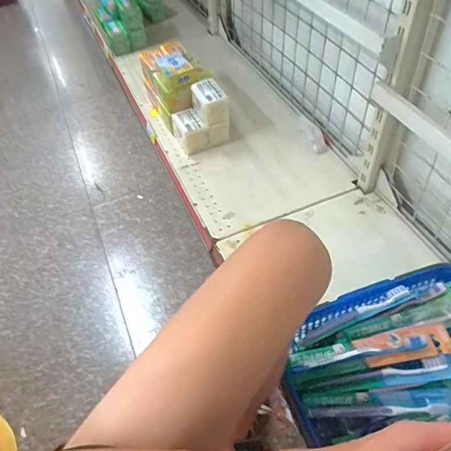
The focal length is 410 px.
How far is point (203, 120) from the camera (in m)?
1.008
